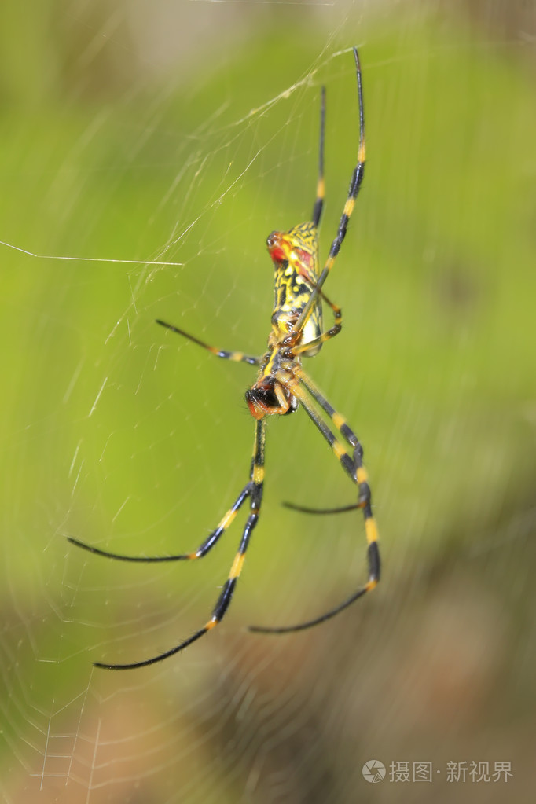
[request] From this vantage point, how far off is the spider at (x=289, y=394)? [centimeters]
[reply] About 12 cm.
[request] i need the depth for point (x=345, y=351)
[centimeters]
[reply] Roughly 14 cm from the viewpoint.
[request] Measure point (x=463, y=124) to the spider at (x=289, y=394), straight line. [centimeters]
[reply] About 7 cm.
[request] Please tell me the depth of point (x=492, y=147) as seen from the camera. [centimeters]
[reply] I'd estimate 16 cm.
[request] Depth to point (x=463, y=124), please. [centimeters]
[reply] Estimated at 16 cm.
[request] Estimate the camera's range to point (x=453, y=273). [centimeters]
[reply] I'd estimate 15 cm.
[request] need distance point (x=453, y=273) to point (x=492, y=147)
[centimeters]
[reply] ~3 cm
